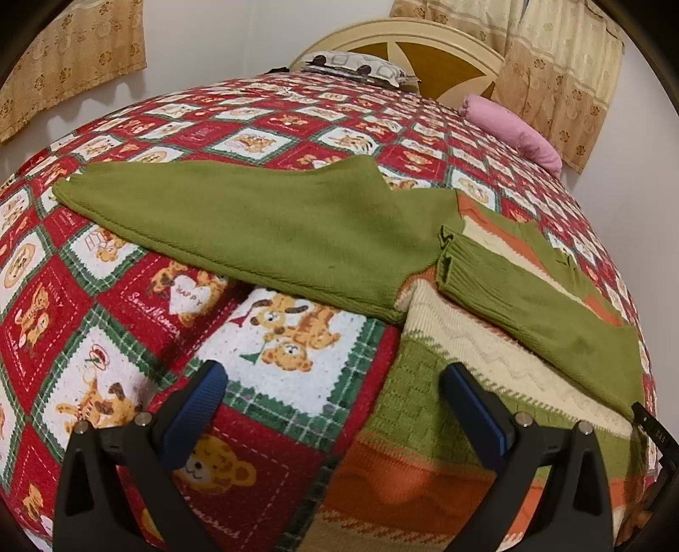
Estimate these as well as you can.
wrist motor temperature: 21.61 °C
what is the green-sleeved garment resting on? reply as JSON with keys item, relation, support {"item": "green-sleeved garment", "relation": "on", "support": "bed"}
Could you estimate how far the spot at (427, 437) is from the camera? Its depth is about 9.0 cm.
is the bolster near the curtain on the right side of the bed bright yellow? No, the bolster there is pink.
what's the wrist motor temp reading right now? 21.61 °C
What is the depth separation between the bedspread at pixel (127, 297) and the pink pillow at pixel (514, 132), the farther of the two? By about 64.1 cm.
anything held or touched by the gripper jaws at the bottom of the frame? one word Nothing
